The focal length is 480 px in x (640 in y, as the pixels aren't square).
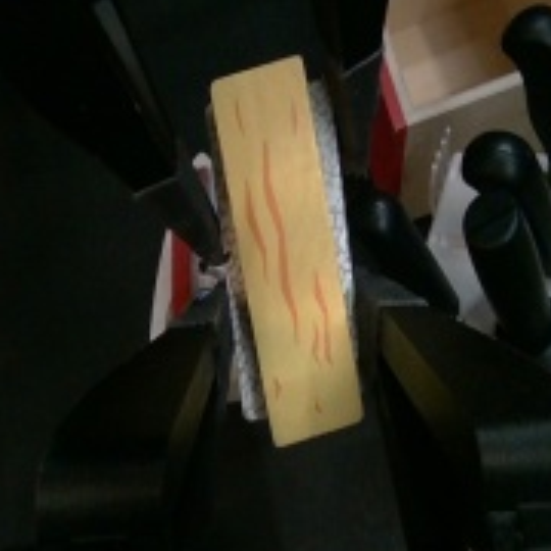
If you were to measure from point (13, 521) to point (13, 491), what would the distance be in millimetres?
12

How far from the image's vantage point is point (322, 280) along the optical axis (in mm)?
119

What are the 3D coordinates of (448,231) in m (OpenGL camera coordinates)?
(0.065, 0.013, -0.180)

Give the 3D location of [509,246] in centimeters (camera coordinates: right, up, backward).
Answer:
(5.5, 0.5, -11.2)

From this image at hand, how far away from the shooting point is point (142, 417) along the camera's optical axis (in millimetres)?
81

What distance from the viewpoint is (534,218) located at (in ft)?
0.431

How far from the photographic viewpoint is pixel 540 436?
0.074 metres

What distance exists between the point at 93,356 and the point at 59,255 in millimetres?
60

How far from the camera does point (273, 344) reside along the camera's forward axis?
0.392 ft

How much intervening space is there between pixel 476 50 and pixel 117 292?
248mm

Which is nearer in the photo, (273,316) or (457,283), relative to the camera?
(273,316)

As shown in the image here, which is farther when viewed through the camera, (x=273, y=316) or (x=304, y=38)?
(x=304, y=38)

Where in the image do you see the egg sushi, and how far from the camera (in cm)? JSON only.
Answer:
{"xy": [292, 249], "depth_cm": 11.8}

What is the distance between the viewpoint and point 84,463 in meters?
0.073

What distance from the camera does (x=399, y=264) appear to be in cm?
14.6

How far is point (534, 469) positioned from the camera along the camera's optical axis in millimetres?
73

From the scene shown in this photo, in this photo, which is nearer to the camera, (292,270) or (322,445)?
(292,270)

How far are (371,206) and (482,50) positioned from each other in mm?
205
